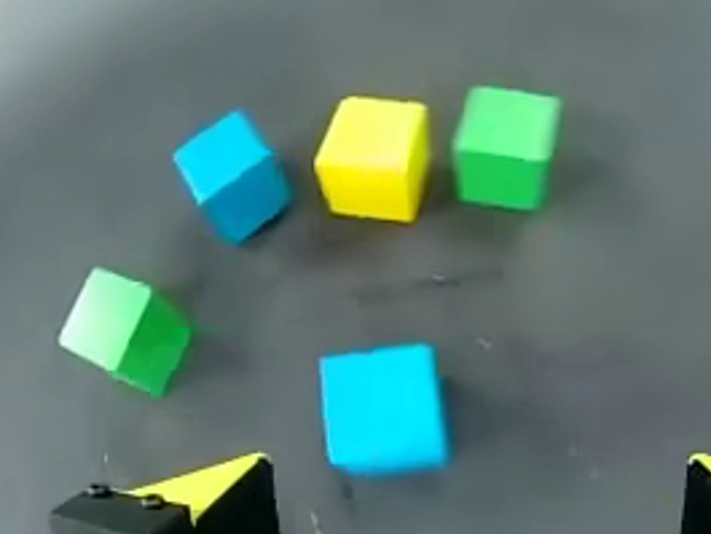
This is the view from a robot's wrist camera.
What's the distance between the spot at x=655, y=524 and the spot at x=387, y=366 (centimetres)? A rough figure will do. Digits only.
9

Range to the spot at x=655, y=524 (centimetres)? A rough figure will do. Digits only.
14

Is the spot at x=564, y=237 nearer than 30 centimetres to the camera or not?
yes

